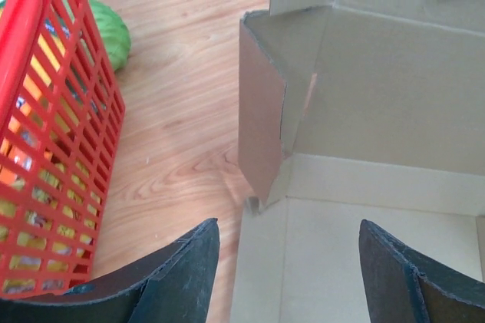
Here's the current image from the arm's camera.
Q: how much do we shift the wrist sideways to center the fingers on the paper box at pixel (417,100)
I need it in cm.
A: right: 11.2 centimeters
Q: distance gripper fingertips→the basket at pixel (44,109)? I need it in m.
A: 0.212 meters
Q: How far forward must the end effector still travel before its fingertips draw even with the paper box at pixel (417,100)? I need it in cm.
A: 16.3 centimeters
